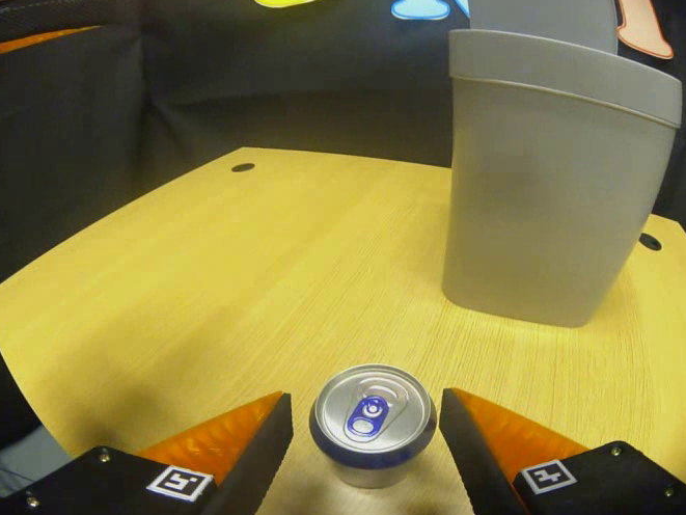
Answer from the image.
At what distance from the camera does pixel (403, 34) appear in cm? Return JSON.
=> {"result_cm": 50.2}
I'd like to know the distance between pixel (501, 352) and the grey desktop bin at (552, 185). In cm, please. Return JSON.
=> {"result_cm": 17.5}
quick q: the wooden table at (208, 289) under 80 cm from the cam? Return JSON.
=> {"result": true}
